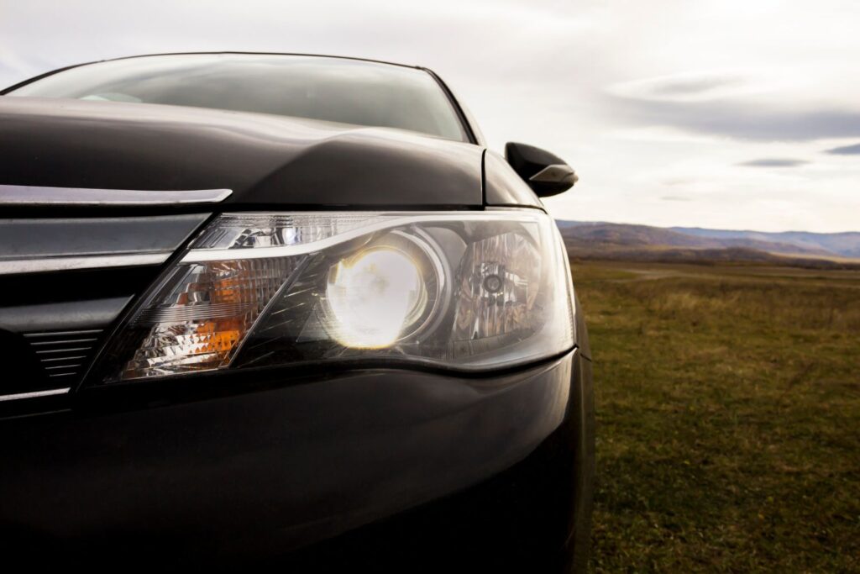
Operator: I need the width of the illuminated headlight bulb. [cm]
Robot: 11
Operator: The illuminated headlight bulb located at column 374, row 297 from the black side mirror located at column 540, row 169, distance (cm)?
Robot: 89
